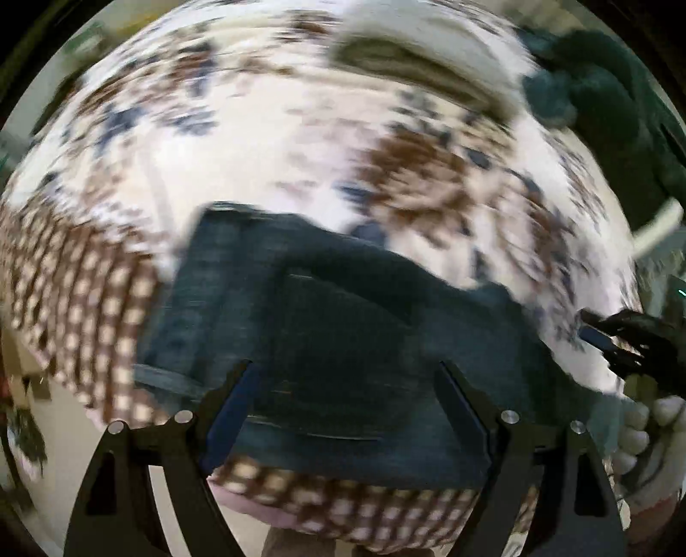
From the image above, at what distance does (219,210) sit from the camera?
0.614ft

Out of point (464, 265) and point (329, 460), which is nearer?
point (329, 460)

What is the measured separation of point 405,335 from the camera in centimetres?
19.7

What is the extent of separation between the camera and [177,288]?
166 millimetres

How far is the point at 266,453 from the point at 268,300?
113 millimetres

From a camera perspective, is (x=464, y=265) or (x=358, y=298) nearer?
(x=358, y=298)

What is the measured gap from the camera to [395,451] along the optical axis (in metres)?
0.17

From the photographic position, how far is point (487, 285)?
240mm

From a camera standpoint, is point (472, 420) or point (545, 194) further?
point (545, 194)

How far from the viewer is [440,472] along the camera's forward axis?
17.3 centimetres

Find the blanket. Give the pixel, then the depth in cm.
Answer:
(257, 142), 22.3 cm

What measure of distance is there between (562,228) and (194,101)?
0.54 m

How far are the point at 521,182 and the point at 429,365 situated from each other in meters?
0.29

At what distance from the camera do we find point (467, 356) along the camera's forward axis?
20.8 centimetres

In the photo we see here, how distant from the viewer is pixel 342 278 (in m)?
0.19

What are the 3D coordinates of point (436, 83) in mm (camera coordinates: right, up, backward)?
(123, 275, -257)

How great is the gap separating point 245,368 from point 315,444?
0.341 ft

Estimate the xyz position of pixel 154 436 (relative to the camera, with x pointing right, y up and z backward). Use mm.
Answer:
(-59, -47, -56)
